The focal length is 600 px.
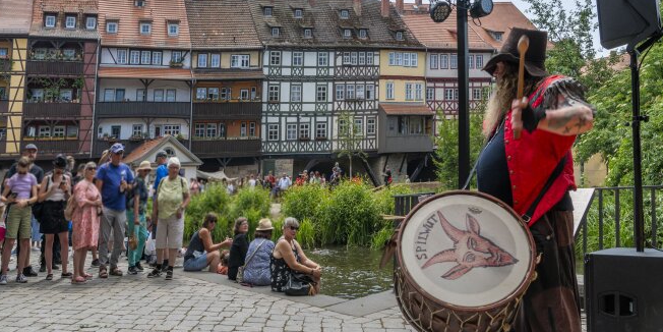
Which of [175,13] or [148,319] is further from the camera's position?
[175,13]

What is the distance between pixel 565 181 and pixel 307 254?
11.6 metres

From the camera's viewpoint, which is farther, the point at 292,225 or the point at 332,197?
the point at 332,197

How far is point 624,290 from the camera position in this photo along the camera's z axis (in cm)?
315

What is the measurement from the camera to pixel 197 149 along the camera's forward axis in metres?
41.1

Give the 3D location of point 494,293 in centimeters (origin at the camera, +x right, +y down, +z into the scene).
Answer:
(70, 54, 254)

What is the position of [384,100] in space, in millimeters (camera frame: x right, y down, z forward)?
(3956, -4859, 44185)

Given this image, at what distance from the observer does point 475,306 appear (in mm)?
2511

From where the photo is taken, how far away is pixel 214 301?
22.0ft

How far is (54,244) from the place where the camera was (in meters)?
10.2

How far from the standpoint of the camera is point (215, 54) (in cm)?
4201

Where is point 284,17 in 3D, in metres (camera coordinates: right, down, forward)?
(-3.55, -11.10, 44.81)

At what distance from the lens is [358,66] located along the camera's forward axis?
144ft

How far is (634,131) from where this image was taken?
12.0 feet

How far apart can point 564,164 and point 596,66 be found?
2810 cm

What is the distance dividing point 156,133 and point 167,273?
34089 mm

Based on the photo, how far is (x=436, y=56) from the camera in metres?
45.7

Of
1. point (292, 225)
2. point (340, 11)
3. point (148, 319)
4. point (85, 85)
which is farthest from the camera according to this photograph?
point (340, 11)

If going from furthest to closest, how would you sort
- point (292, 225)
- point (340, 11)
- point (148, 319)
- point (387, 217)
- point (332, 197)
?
point (340, 11) > point (332, 197) > point (292, 225) > point (148, 319) > point (387, 217)

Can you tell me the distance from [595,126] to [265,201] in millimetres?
9539

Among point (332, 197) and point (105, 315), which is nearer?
point (105, 315)

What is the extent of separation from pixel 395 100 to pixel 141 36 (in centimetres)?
1856

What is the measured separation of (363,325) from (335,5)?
144ft
